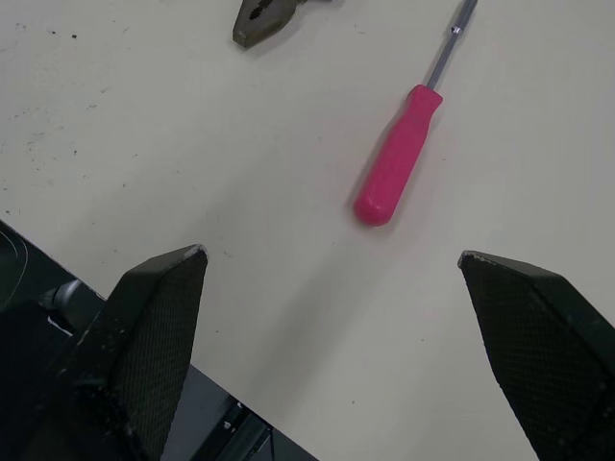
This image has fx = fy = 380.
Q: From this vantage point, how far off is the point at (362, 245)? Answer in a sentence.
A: The depth is 20.0 centimeters.
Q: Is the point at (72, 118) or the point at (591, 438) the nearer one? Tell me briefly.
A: the point at (591, 438)
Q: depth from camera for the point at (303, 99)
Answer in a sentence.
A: The depth is 21.1 centimeters.
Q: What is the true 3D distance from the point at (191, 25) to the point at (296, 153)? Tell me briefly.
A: Around 9.3 centimeters, point to point.
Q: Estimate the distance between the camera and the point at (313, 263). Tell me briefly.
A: 19.4 centimeters or so.
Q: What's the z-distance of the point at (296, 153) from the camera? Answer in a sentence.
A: It's roughly 20.4 centimeters from the lens.
